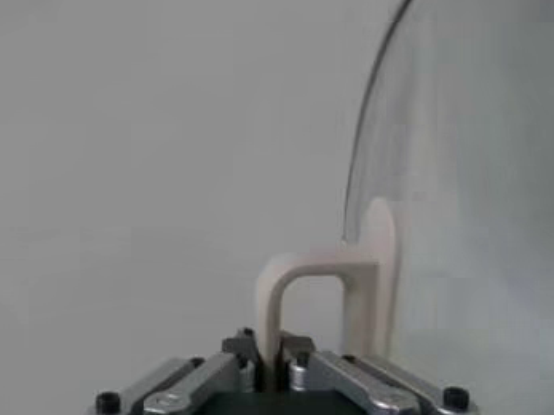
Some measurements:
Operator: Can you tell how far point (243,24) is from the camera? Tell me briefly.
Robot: Maybe 47.5 cm.
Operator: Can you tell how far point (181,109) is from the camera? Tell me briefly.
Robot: Somewhere near 49.0 cm.
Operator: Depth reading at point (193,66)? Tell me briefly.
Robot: Looks like 48.0 cm.
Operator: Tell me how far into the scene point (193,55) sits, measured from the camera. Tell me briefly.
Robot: Close to 47.7 cm.
